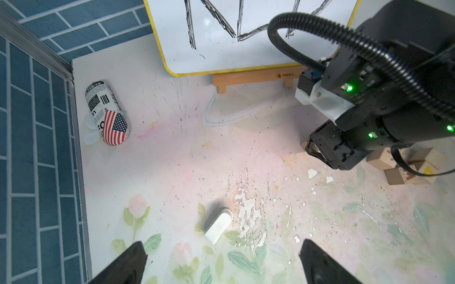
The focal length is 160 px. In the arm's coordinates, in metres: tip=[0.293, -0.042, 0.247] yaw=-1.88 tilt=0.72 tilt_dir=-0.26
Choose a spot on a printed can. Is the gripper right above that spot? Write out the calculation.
Printed can: pixel (107, 115)
Where the gripper would land: (227, 210)
Offset right in the image ≈ -0.263 m
Offset up in the image ≈ 0.187 m
Image right, in the arm's axes = (cos(yaw), sin(yaw)) = (cos(-1.88), sin(-1.88)) = (-0.304, -0.953)
Image up, in the arm's axes = (-sin(yaw), cos(yaw)) = (0.953, -0.304)
Move = offset right × image right + offset up × image up = -0.263 × (-0.304, -0.953) + 0.187 × (0.953, -0.304) = (0.258, 0.194) m
New position = tip + move = (0.293, -0.042) + (0.258, 0.194) = (0.551, 0.152) m
Distance to move = √(0.258² + 0.194²) = 0.323 m
Lined up (within 0.02 m)? 0.323 ≥ 0.02, so no
